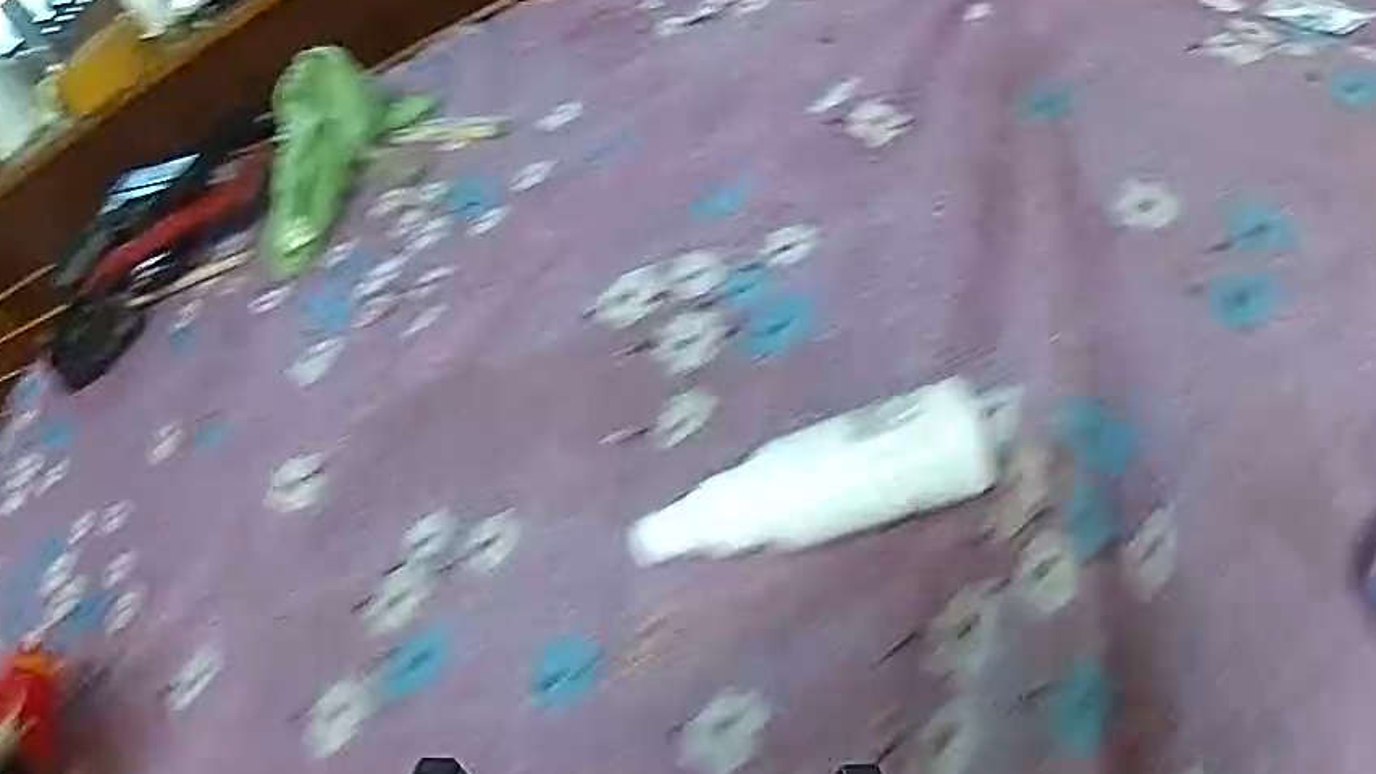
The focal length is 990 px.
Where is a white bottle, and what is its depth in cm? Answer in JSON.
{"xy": [824, 490], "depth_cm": 24.8}
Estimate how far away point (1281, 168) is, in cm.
26.2
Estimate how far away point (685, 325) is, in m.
0.343
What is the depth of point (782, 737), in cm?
23.5
